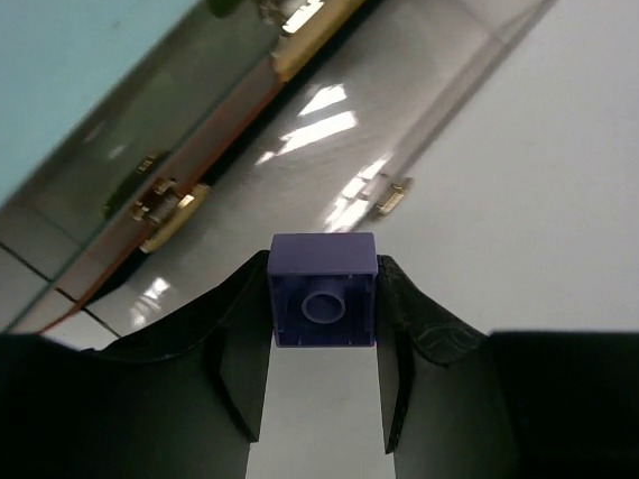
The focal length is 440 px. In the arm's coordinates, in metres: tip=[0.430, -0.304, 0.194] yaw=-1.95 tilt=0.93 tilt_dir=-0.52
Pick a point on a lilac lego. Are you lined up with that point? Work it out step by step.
Lilac lego: pixel (321, 274)
Going straight down, the gripper lands at: (325, 263)
Gap right in the image ~ -0.005 m
Gap up in the image ~ -0.002 m
Image right, in the arm's axes = (cos(yaw), sin(yaw)) = (cos(-1.95), sin(-1.95)) = (-0.370, -0.929)
Image up, in the arm's axes = (-sin(yaw), cos(yaw)) = (0.929, -0.370)
Move = gap right * image right + gap up * image up = -0.005 * (-0.370, -0.929) + (-0.002) * (0.929, -0.370) = (0.000, 0.005) m
New position = tip + move = (0.430, -0.304) + (0.000, 0.005) = (0.430, -0.299) m
Length of the move = sqrt(0.000**2 + 0.005**2) = 0.005 m
Lined up (within 0.02 m)? 0.005 < 0.02, so yes
